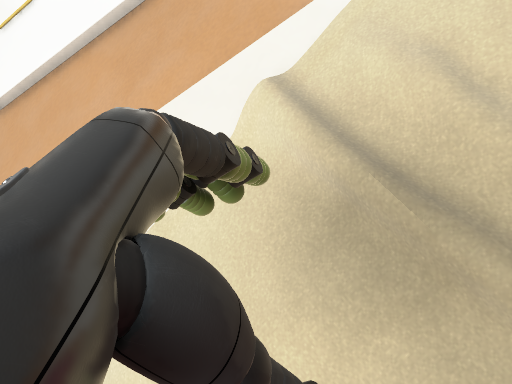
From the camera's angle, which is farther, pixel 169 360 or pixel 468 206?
pixel 468 206

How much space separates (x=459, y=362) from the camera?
223 millimetres

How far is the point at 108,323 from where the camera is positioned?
8.5 cm

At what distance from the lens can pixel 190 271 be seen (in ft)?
0.34

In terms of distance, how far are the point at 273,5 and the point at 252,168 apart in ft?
0.87

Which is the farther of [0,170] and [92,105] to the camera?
[0,170]

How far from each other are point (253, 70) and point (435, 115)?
6.56 inches

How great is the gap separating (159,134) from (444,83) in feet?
0.62

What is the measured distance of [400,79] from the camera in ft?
0.91

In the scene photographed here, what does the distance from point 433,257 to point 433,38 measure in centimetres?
13.9

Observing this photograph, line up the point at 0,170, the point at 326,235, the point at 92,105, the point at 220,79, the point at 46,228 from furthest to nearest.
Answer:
1. the point at 0,170
2. the point at 92,105
3. the point at 220,79
4. the point at 326,235
5. the point at 46,228

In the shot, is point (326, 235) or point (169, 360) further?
point (326, 235)

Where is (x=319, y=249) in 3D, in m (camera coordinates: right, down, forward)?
(0.038, 0.035, 0.275)

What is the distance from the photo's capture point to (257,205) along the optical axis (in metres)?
0.32

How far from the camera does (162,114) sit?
0.14 meters

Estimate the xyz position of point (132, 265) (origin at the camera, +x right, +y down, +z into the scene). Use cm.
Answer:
(-2.6, 1.5, 9.6)

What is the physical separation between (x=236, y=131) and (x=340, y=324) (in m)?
0.17

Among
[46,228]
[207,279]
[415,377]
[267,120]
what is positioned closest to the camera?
[46,228]

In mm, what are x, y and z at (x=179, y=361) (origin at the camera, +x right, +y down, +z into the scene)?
(-17, 38, 102)

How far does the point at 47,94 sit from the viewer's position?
0.63m

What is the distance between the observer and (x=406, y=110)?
0.27 m

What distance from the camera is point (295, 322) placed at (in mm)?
266

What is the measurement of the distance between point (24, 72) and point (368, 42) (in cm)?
54.3
